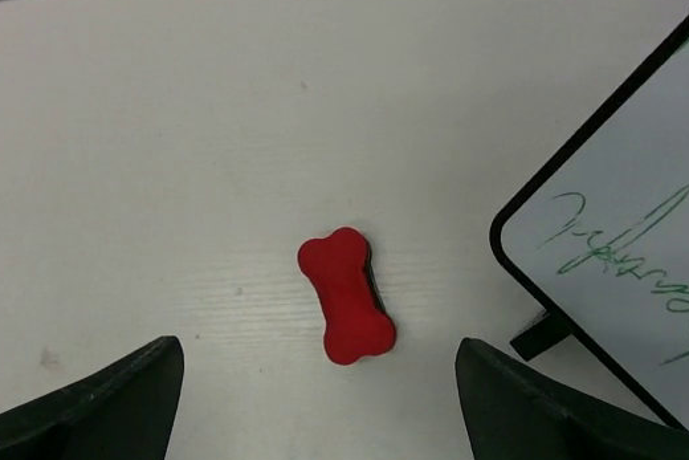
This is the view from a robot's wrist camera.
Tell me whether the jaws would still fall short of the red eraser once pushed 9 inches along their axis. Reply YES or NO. NO
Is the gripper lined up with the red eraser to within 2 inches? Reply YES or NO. NO
